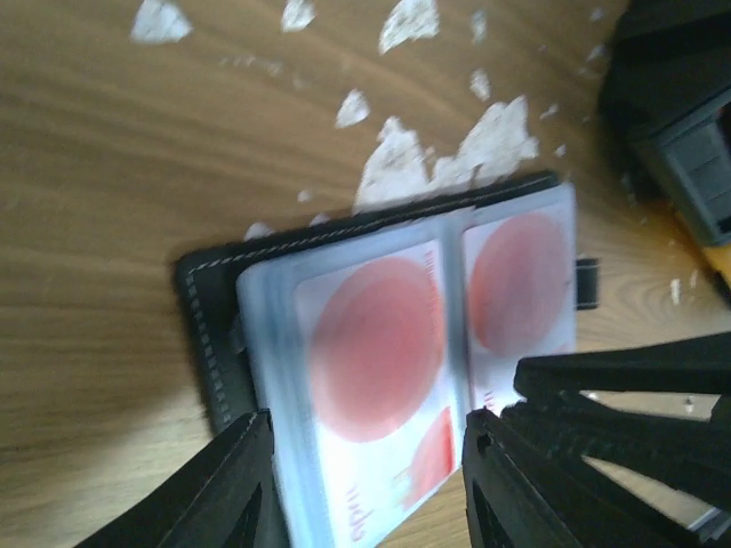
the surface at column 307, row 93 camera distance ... 12 cm
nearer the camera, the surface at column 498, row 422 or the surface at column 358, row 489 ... the surface at column 498, row 422
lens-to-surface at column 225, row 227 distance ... 11 cm
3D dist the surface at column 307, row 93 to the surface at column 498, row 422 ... 9 cm
